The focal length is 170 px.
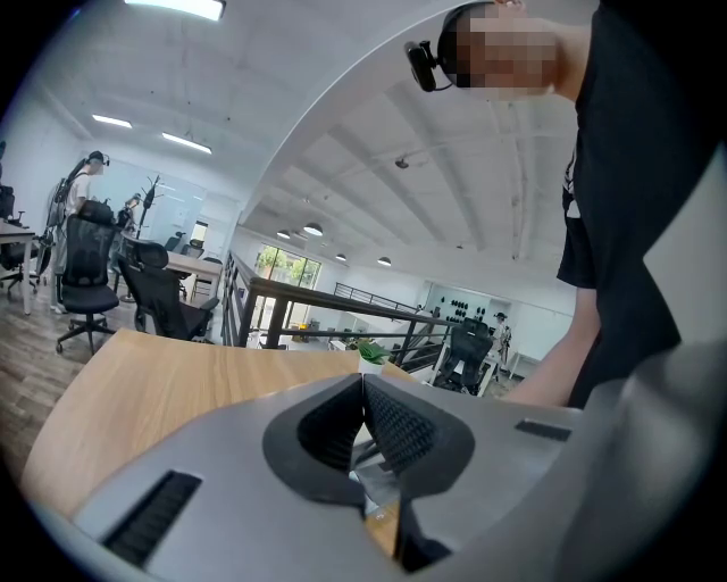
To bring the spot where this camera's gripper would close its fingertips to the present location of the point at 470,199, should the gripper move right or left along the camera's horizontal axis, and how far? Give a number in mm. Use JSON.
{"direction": "right", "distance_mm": 2494}

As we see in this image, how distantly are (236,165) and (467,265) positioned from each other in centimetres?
799.6

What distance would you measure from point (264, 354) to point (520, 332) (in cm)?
697.4

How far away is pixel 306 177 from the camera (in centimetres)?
410.4

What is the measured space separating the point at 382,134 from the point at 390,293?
542.1 cm

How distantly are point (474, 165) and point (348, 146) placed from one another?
7.931 ft

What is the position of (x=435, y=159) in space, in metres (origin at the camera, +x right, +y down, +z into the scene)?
(1.249, -2.277, 2.422)

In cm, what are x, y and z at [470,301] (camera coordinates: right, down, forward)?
(421.7, 43.4, 610.6)

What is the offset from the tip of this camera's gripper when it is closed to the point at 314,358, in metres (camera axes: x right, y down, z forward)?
(-0.232, 0.254, 0.620)

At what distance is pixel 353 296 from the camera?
7073 millimetres

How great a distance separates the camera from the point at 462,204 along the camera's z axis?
3449 mm

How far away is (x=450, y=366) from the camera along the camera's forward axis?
2031mm

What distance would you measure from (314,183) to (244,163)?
204.1 centimetres

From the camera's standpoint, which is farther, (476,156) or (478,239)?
(478,239)

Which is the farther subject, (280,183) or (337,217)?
(337,217)

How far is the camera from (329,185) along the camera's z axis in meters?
4.24

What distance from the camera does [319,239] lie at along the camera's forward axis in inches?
276.42

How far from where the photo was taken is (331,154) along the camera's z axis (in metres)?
3.24

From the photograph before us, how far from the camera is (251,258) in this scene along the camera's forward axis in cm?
589.1

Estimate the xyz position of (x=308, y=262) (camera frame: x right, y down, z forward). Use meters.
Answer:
(-2.263, -1.183, 6.801)

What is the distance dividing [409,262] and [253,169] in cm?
622.1

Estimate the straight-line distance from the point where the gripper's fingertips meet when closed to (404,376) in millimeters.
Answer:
776

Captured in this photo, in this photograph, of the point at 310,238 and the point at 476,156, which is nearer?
the point at 476,156

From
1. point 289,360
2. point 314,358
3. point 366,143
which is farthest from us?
point 366,143

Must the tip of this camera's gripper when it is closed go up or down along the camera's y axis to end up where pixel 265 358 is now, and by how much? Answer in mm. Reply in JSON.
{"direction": "down", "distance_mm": 205}

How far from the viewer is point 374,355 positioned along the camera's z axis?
0.68 metres

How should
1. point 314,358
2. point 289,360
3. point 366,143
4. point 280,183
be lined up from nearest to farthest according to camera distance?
point 289,360 < point 314,358 < point 366,143 < point 280,183
